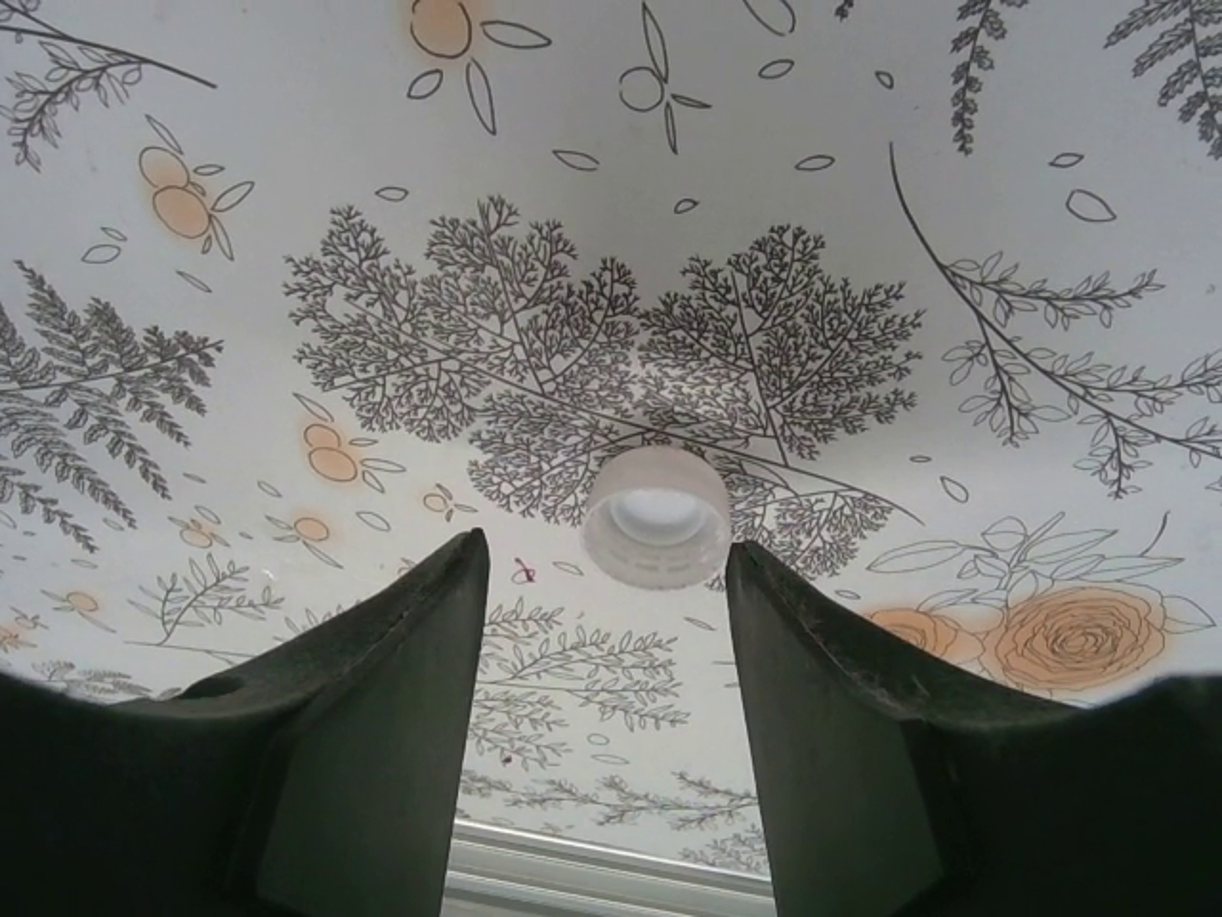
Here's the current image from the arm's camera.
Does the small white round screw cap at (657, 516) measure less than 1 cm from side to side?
no
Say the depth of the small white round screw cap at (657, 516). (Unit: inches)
6.1 in or so.
